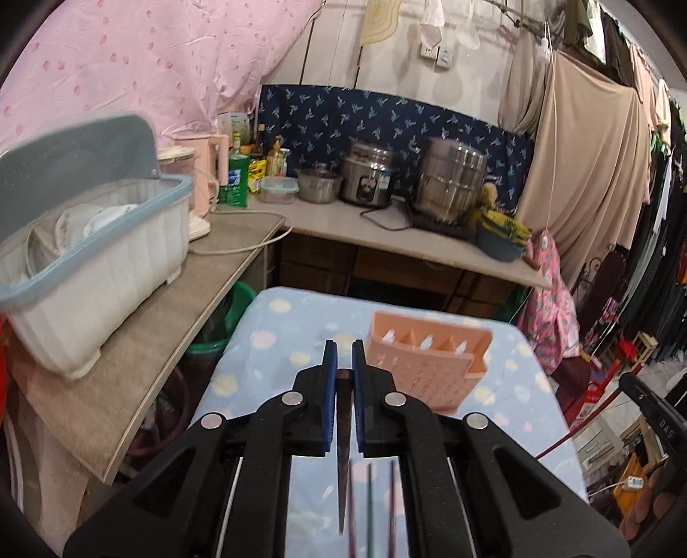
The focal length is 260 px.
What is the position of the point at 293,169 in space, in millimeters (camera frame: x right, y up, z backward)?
(-274, 582, -1315)

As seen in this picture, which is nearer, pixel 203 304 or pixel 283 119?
pixel 203 304

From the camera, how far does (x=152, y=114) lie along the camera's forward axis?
47.5 centimetres

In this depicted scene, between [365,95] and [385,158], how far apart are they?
0.387 metres

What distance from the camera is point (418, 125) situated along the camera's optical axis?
42.50 inches

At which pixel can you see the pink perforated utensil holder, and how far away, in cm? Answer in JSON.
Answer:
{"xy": [425, 365], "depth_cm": 30.8}

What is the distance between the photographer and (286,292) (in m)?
0.582

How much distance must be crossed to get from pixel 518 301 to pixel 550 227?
520 mm

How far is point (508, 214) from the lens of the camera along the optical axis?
1.133 metres

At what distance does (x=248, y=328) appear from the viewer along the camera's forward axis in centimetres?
46.7

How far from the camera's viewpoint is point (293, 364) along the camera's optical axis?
0.419 meters

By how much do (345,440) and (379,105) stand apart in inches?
51.69

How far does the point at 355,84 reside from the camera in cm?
108.9

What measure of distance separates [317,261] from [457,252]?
0.519 m

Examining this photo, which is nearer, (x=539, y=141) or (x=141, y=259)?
(x=141, y=259)

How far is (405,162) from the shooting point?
1.193 metres

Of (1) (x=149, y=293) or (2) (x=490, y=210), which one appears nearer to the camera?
(1) (x=149, y=293)

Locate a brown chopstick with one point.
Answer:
(342, 451)

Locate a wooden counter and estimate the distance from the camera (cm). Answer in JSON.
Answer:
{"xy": [142, 356], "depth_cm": 28.5}

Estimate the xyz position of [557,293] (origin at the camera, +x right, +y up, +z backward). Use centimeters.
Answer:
(96.1, -6.7, -90.7)

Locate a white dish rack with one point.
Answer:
(90, 266)
